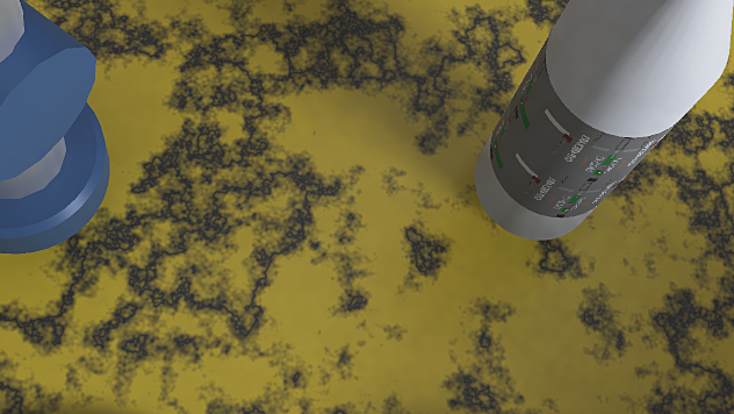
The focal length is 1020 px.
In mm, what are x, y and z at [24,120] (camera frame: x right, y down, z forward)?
(-153, -39, 457)

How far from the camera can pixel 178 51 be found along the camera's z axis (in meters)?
0.635

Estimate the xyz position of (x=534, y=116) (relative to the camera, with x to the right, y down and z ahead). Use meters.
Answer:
(0.085, -0.045, 0.516)

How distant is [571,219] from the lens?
1.941 feet

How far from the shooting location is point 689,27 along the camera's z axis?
421 mm

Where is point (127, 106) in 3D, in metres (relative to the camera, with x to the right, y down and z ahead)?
(-0.145, -0.061, 0.618)

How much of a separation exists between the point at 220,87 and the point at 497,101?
175 millimetres

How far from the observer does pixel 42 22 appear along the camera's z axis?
45.7 centimetres

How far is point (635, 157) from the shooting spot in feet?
1.683

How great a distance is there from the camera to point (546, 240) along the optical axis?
2.044ft

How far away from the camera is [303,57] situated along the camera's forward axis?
25.41 inches

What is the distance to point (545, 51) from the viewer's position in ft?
1.625

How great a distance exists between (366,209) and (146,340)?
148mm

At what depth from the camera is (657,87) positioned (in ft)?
1.455

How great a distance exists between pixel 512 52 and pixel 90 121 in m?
0.272
